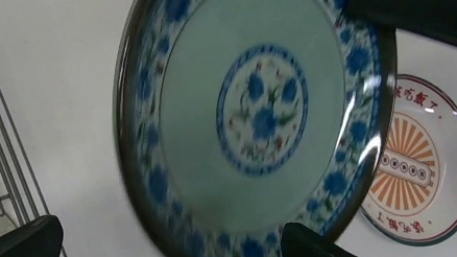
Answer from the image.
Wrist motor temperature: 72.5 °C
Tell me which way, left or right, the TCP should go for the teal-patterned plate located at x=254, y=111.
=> Right
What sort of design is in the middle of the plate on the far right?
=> It has orange stripes radiating outward like a sunburst, with a row of small circles across the middle.
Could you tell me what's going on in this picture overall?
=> A large, pale green plate with blue floral decoration fills the middle of the view, close to the black gripper parts. Behind it on the right is a white plate with an orange design and red characters. The background is a plain, light grey surface, with some thin rods at the left edge.
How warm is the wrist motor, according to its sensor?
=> The wrist motor reads 72.5 °C.
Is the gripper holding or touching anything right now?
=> A plate with blue flowers
